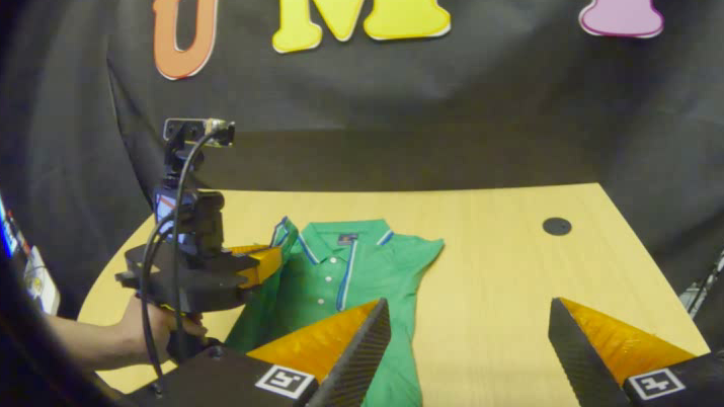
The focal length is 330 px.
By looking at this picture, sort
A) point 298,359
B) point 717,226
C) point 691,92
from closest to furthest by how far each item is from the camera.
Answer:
point 298,359 → point 691,92 → point 717,226

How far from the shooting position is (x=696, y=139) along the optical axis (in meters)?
0.363

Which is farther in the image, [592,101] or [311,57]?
[311,57]

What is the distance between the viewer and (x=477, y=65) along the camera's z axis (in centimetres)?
45.9

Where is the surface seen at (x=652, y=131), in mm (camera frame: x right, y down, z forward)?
(496, -145, 404)

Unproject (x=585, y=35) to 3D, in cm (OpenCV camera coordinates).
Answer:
(31.9, -29.7, 36.1)

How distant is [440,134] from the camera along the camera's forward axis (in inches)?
22.13

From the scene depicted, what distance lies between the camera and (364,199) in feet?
2.232

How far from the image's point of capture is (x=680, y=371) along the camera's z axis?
47 millimetres

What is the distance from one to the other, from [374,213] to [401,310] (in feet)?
0.848

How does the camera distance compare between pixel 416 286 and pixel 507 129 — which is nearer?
pixel 416 286

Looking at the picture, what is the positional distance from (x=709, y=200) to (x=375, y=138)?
70.6 cm

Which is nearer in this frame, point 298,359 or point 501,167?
point 298,359

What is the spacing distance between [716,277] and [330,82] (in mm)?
1153

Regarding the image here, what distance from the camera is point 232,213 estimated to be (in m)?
0.738

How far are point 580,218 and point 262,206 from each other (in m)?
0.657

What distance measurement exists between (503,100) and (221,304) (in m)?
0.510

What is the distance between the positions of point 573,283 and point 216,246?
447mm

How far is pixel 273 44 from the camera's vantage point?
0.563 m

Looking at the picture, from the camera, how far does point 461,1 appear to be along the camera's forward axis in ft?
1.324

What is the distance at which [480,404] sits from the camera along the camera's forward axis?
26.9cm

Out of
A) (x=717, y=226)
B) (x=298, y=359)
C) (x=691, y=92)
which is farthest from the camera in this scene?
(x=717, y=226)

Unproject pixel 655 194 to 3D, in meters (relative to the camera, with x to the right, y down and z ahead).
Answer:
(0.559, -0.013, 0.460)
